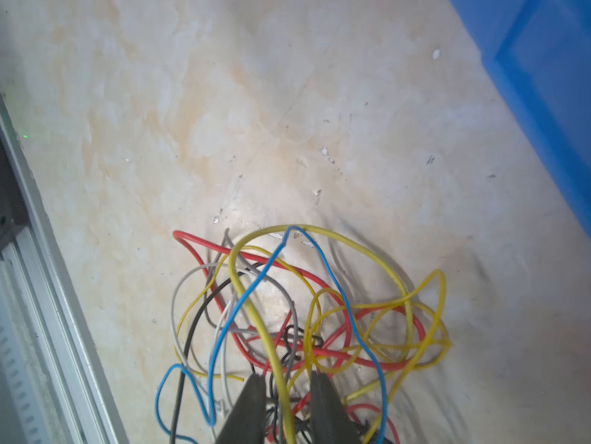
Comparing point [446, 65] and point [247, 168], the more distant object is point [247, 168].
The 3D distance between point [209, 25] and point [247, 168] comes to 0.090 m.
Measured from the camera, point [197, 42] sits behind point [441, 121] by 0.044 m.
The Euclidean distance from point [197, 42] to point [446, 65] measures 0.148 m.
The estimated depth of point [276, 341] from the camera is 0.148 m.
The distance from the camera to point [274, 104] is 0.151 m.
